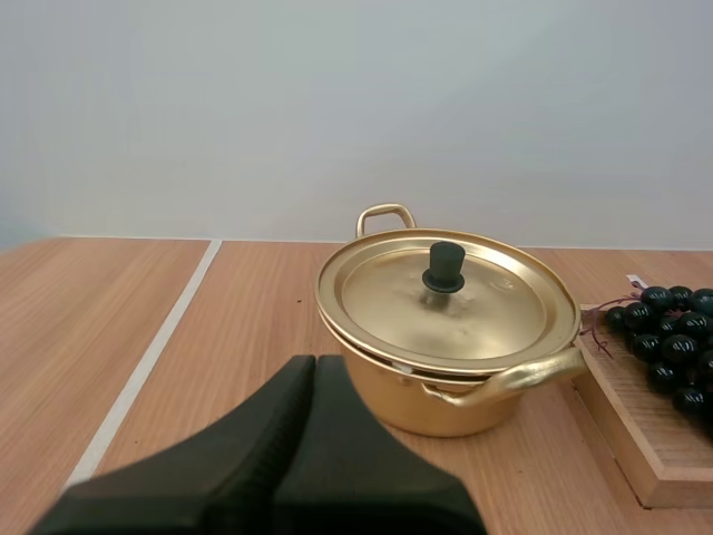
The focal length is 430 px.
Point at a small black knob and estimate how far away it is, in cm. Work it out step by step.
Location: (441, 278)
Opposite edges: (442, 292), (444, 242)
Size in pixels = sqrt((444 - 442)^2 + (292 - 242)^2) = 50 px
True size: about 3.3 cm
Depth = focal length * true size / size in pixels = 430 * 3.3 / 50 = 28.4 cm
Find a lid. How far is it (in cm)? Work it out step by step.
Location: (441, 301)
Opposite edges: (318, 280), (579, 324)
Size in pixels = sqrt((579 - 318)^2 + (324 - 280)^2) = 265 px
True size: about 16.6 cm
Depth = focal length * true size / size in pixels = 430 * 16.6 / 265 = 26.9 cm
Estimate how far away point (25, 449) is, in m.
0.257
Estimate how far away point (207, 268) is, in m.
0.443
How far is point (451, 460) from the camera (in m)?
0.260
